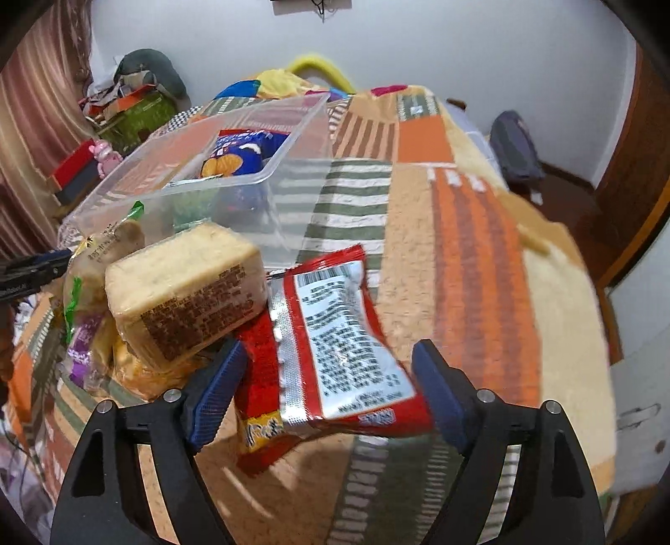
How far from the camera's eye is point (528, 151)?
0.925 m

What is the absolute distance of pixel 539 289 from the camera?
129 mm

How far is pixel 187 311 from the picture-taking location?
9.6cm

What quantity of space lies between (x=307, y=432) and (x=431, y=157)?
41.6 cm

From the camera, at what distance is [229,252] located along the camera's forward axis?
0.107m

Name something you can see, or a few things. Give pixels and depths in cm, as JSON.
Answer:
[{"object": "wrapped bread block", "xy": [184, 289], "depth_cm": 9.2}]

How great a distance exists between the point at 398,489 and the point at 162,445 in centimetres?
9.6

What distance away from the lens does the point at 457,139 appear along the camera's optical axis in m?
0.387

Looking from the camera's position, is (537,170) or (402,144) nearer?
(402,144)

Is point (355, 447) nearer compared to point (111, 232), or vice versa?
point (355, 447)

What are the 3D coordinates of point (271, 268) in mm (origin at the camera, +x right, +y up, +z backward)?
(-37, 7, -166)

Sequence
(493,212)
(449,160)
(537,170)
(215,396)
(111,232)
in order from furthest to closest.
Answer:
(537,170), (449,160), (493,212), (111,232), (215,396)

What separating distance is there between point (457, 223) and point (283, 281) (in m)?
0.127

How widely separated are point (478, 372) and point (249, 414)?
0.364 ft

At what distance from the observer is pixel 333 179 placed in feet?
0.723

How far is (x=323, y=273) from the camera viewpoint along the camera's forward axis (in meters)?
0.137

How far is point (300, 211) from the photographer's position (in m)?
0.166

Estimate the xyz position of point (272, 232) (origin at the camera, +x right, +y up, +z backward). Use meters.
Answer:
(-0.030, 0.026, -0.139)
